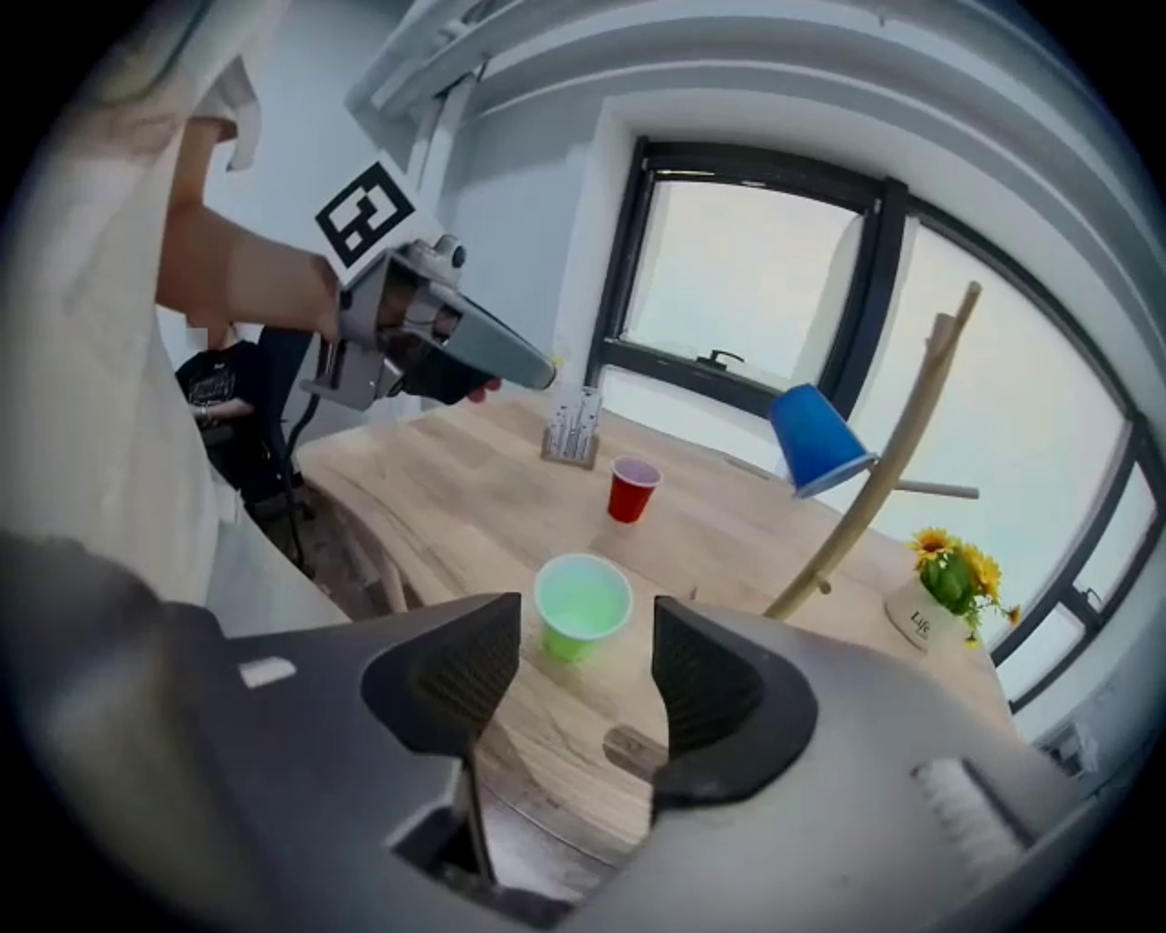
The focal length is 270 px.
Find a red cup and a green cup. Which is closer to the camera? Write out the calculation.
Red cup: at (629, 487), depth ≈ 35.8 cm
Green cup: at (580, 594), depth ≈ 22.5 cm
Depths: 22.5 < 35.8
Answer: green cup
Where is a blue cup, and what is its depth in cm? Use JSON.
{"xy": [824, 452], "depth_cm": 15.8}
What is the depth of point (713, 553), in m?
0.37
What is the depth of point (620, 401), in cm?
119.3
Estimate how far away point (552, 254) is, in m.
0.78
